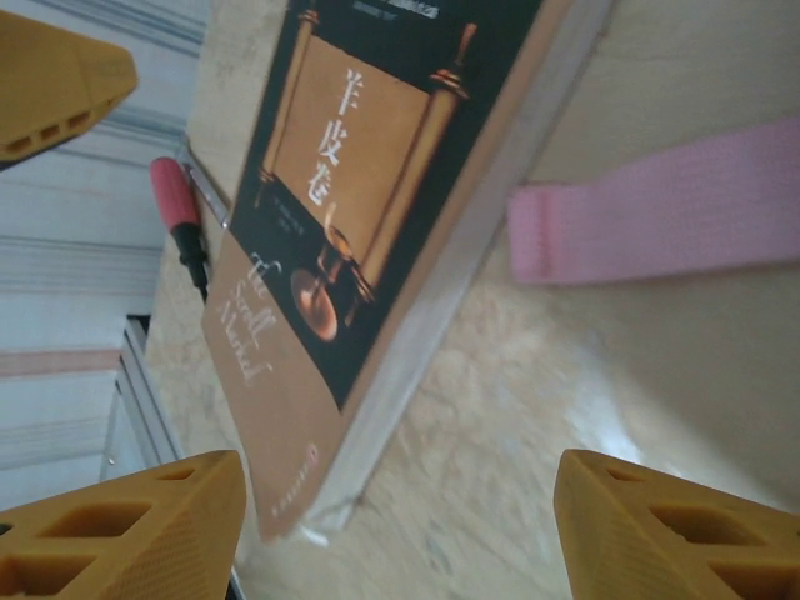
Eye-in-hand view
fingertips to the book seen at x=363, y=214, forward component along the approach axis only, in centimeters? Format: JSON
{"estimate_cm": 9.4}
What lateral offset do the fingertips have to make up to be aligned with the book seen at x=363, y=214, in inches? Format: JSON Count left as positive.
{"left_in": 0.5}
